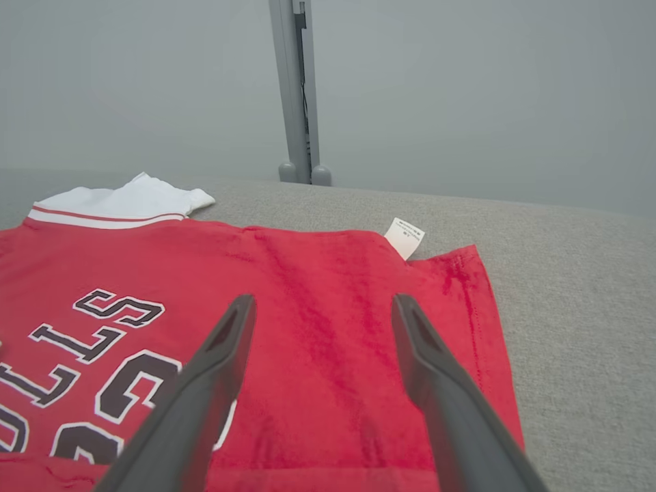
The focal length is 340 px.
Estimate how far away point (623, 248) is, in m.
0.273
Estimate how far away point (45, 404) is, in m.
0.179
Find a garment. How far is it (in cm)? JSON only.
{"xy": [100, 288], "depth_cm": 24.2}
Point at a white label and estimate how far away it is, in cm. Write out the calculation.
Position in the image: (403, 234)
Opposite edges: (388, 230), (416, 247)
Apparent size = √((416 - 388)² + (247 - 230)²) = 33 px
Actual size ≈ 2.3 cm
Depth = focal length · actual size / apparent size = 340 · 2.3 / 33 = 23.7 cm
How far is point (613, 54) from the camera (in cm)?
43.0
